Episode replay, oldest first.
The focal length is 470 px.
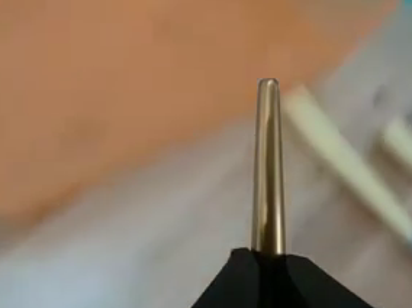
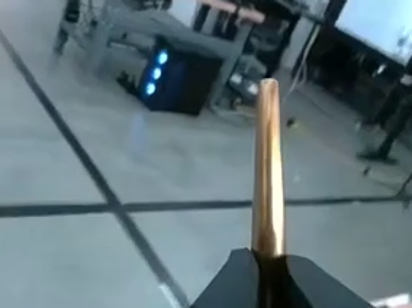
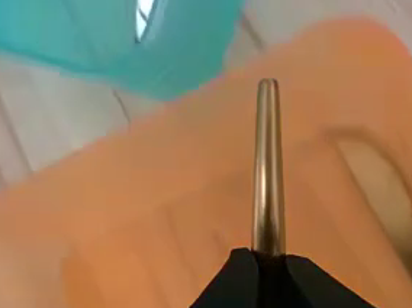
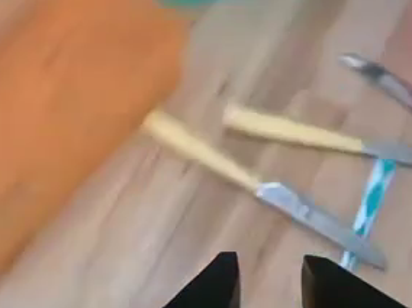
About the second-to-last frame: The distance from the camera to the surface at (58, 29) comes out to twenty-five centimetres.
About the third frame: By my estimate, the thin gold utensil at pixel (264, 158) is eleven centimetres from the camera.
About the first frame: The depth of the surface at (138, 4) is thirty-one centimetres.
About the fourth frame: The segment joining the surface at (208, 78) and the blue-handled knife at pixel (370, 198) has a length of seventeen centimetres.
